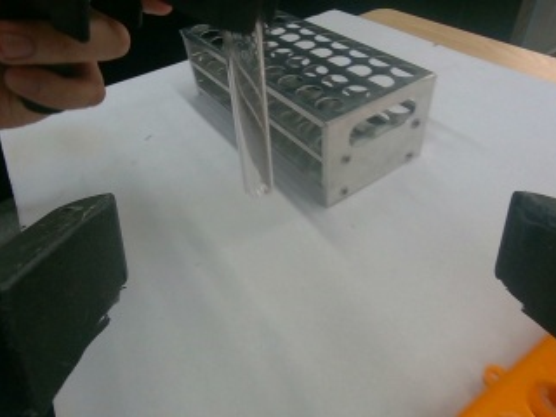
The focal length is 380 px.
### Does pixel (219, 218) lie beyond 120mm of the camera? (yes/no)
Yes

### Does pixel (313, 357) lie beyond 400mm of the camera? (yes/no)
No

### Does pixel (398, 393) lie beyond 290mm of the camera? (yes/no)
No

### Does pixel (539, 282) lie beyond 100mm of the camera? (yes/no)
No

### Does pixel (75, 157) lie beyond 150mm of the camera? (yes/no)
Yes

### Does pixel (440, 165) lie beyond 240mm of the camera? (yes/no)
Yes

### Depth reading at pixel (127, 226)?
294mm

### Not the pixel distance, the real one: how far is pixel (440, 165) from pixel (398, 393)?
189mm

